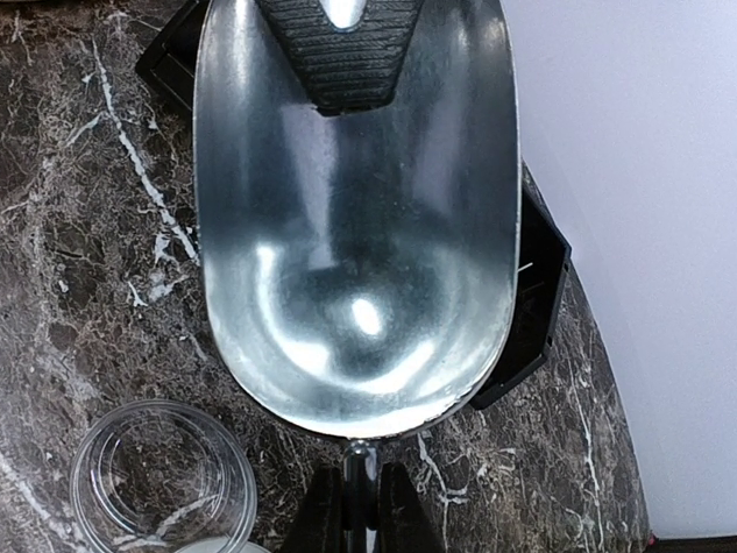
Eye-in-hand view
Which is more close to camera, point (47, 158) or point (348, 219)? point (348, 219)
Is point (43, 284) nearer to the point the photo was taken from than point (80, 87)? yes
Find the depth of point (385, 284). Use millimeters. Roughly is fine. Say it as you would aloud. eighty-eight millimetres
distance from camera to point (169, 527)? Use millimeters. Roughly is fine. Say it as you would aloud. one hundred seventy-one millimetres
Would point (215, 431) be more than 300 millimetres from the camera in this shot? no
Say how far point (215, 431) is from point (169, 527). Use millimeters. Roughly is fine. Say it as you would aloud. sixty-five millimetres
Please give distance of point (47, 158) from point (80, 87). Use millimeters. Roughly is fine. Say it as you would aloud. sixty-seven millimetres
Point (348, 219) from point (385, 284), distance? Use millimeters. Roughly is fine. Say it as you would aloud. sixteen millimetres
